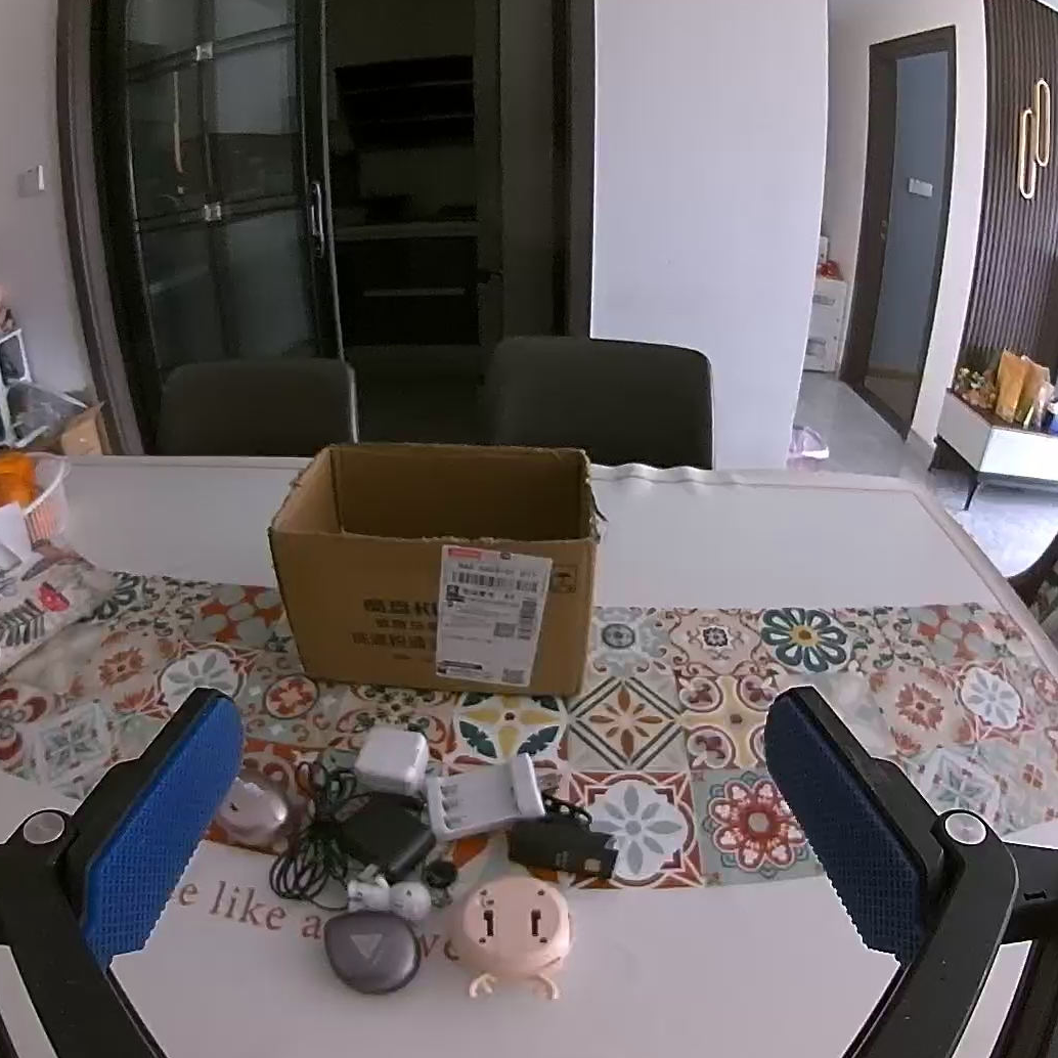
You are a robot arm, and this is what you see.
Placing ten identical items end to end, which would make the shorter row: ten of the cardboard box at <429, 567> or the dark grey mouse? The dark grey mouse.
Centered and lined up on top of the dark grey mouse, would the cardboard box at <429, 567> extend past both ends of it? Yes.
